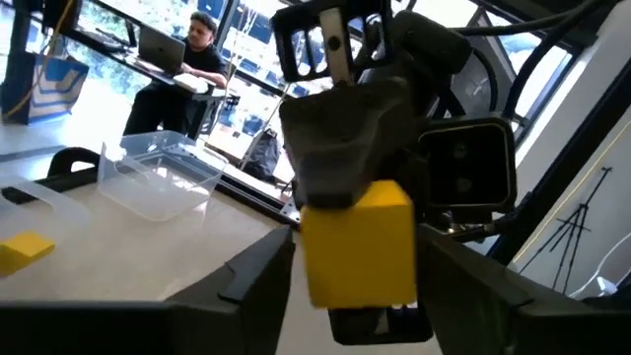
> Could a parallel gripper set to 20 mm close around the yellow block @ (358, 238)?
No
